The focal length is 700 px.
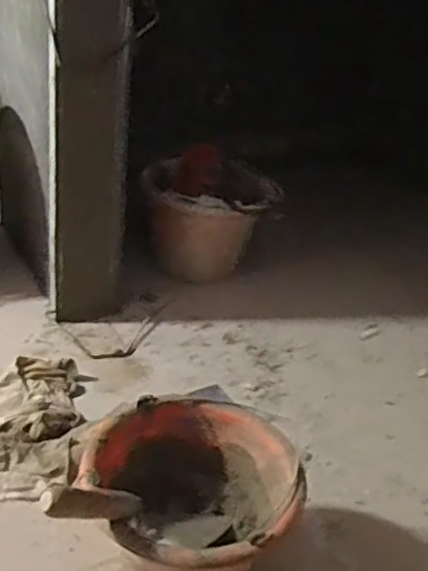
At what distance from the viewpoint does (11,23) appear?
127.3 cm

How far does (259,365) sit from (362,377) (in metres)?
0.188

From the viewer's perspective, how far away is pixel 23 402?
1059mm

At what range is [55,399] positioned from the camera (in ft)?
3.538

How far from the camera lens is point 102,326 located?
1.282 m

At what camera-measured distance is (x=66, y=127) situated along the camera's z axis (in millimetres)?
1110

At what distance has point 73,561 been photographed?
88.4 centimetres

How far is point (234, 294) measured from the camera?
57.67 inches

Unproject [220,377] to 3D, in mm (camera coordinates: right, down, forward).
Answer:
(9, 157, 1226)

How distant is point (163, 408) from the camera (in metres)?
0.902

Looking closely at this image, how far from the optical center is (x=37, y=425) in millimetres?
1017

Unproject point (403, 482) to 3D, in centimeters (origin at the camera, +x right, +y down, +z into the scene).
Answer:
(27.5, 28.8, 107.9)

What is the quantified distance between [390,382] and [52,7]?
84.9 cm

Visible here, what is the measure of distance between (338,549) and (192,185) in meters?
0.794

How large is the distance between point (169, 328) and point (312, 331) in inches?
10.85

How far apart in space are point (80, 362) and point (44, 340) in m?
0.080

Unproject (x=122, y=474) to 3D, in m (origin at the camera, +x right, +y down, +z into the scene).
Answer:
(-0.117, 0.235, 0.879)

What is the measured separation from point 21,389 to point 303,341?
531 millimetres
